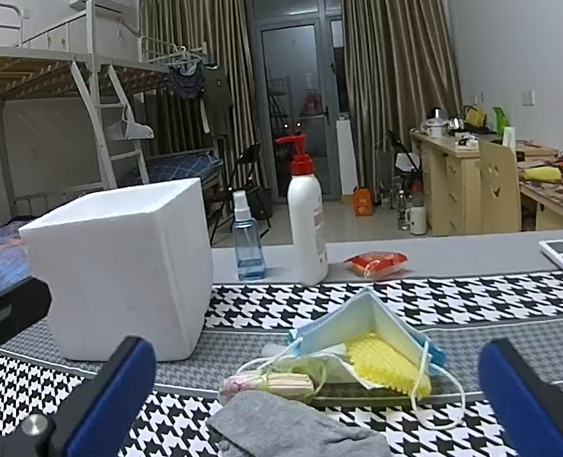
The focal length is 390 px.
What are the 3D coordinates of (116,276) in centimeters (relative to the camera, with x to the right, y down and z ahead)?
(-16.0, 4.6, 35.5)

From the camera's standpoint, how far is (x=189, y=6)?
12.126 ft

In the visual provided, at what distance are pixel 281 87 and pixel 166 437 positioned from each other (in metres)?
4.063

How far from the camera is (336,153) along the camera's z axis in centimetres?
405.4

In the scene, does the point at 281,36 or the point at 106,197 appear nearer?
the point at 106,197

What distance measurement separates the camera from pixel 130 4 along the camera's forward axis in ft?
12.190

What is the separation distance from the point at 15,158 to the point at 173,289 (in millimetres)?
2807

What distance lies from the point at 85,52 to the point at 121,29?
2.546 ft

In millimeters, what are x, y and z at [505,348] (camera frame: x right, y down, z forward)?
(60, 33, 91)

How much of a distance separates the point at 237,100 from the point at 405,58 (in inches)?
69.00

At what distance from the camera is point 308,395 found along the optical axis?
0.943 ft

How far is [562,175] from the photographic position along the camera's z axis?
3.304 ft

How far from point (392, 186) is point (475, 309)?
3.260 meters

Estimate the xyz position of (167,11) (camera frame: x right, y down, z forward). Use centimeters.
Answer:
(-131.9, -239.7, 377.1)

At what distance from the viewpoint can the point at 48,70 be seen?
6.042 ft

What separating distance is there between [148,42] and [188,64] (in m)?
1.329

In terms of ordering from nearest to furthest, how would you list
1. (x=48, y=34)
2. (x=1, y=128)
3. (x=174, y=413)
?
1. (x=174, y=413)
2. (x=1, y=128)
3. (x=48, y=34)

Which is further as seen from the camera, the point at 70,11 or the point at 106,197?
the point at 70,11

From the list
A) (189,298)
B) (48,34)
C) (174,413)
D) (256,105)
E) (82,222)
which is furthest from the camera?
(256,105)

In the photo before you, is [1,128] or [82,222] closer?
[82,222]

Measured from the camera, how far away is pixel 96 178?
334.9cm

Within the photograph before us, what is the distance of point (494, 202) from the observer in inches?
46.88

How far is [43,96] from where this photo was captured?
257.2 centimetres
